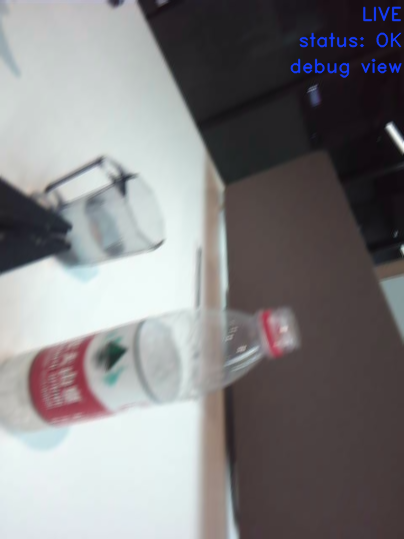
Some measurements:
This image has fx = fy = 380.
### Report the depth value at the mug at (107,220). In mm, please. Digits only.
370

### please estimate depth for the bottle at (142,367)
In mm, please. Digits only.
249

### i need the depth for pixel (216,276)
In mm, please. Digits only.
958

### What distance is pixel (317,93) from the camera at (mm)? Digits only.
2737

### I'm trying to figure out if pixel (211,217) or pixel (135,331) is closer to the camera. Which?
pixel (135,331)

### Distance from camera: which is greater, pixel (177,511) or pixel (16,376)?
pixel (177,511)

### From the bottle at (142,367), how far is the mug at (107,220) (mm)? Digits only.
174

